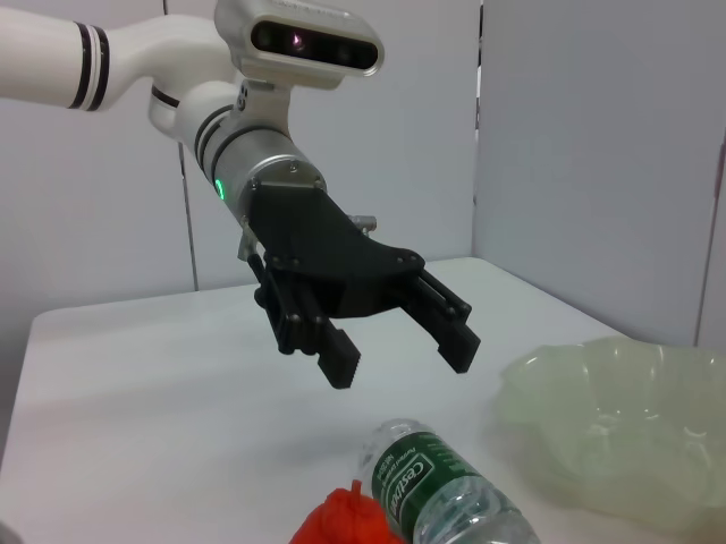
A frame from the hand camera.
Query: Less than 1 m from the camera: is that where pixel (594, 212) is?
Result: yes
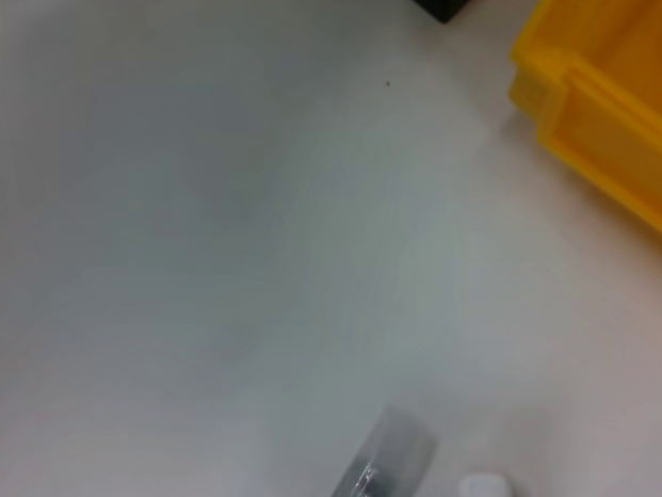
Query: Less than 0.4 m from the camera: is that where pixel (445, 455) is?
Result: yes
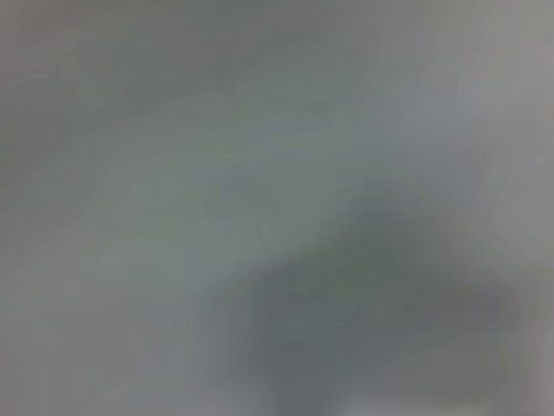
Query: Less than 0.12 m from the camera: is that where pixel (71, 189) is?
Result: no
